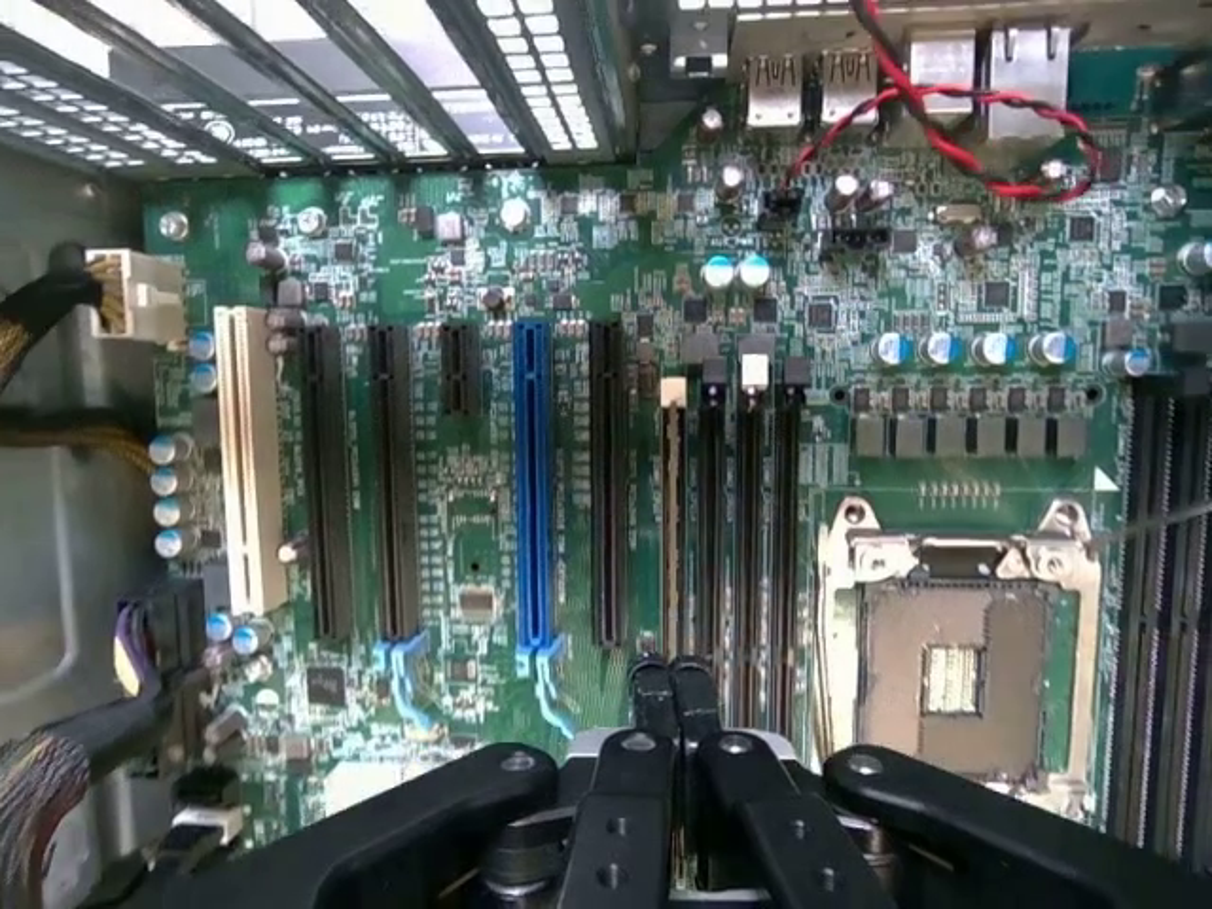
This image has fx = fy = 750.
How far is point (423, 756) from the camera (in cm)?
22.6
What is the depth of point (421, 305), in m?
0.211
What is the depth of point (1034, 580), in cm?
20.0
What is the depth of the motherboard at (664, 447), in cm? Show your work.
True span ≈ 27.0 cm
Opposite edges: (160, 460), (1129, 436)
Span in the image = √((1129 − 160)² + (460 − 436)²) = 969 px
Distance from the camera = focal length × true span ÷ span in the image = 750 × 27.0 ÷ 969 = 20.9 cm
